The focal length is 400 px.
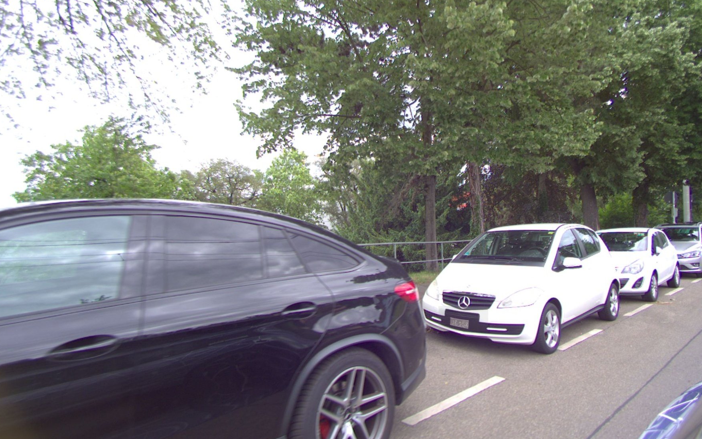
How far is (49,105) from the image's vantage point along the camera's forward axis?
8963mm

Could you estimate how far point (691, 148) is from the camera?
20377 mm

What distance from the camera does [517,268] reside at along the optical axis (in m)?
5.18

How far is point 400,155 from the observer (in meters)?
7.85

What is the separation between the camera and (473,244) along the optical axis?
6.46m

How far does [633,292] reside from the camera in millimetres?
7950

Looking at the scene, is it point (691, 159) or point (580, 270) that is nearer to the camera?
point (580, 270)

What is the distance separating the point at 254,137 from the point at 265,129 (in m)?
0.74

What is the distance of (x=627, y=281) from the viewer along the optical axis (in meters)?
7.86

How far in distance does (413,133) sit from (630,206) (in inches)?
1090

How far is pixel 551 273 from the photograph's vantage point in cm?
508

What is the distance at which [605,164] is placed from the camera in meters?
18.9

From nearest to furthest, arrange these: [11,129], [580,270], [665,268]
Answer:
[580,270] → [665,268] → [11,129]

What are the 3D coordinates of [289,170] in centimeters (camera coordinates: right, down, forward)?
(-728, -562, 4674)

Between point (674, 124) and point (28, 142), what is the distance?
25520 mm

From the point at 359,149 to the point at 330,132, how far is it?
4.03m

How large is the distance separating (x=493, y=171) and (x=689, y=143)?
43.9 feet

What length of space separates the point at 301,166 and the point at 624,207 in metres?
32.1

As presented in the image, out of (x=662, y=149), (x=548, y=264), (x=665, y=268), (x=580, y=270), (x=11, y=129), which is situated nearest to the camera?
(x=548, y=264)

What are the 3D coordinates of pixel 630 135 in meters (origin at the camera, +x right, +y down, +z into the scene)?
(13.18, -3.81, 18.59)

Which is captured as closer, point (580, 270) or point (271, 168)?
point (580, 270)

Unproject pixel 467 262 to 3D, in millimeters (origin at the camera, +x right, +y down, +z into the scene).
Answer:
(1704, 599, 5796)

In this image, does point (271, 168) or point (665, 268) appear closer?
point (665, 268)
